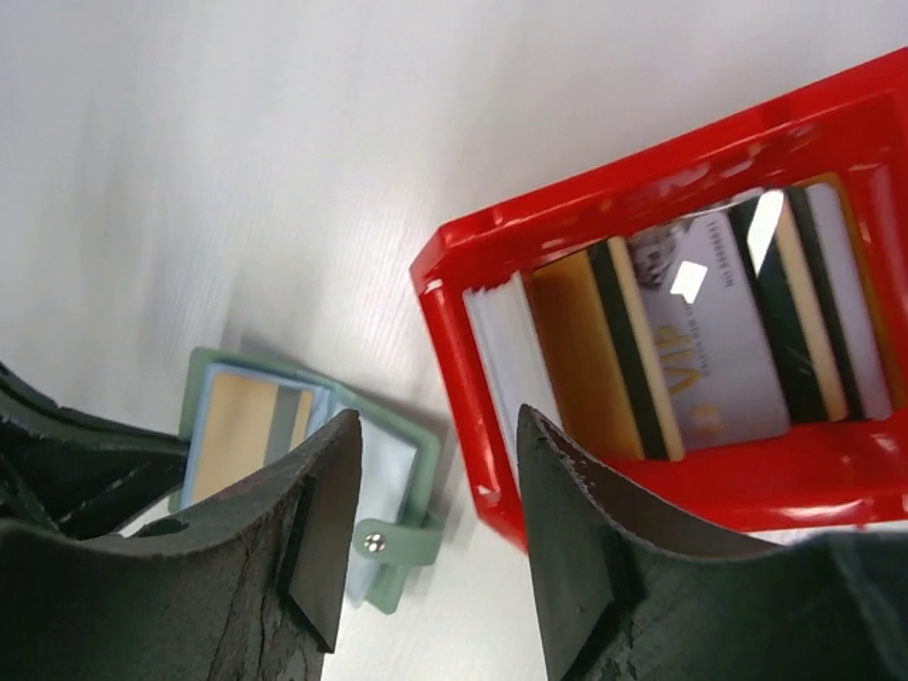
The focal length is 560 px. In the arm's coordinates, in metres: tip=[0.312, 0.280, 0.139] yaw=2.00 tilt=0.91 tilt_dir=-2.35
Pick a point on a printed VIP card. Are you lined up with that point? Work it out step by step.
Printed VIP card: at (720, 375)
Spot straight below the gripper: (509, 393)
Offset right in the picture: about 0.072 m
Offset up in the picture: about 0.008 m
Picture right, in the arm's axes = (cos(yaw), sin(yaw)) = (cos(2.00), sin(2.00)) = (-0.416, 0.909)
Picture up, in the arm's axes = (-sin(yaw), cos(yaw)) = (-0.909, -0.416)
Move = offset right * picture right + offset up * picture up = 0.072 * (-0.416, 0.909) + 0.008 * (-0.909, -0.416) = (-0.037, 0.062) m
New position = tip + move = (0.312, 0.280) + (-0.037, 0.062) = (0.275, 0.342) m
Length of the move = sqrt((-0.037)^2 + 0.062^2) = 0.072 m
Lined up (within 0.02 m)? 0.072 >= 0.02, so no
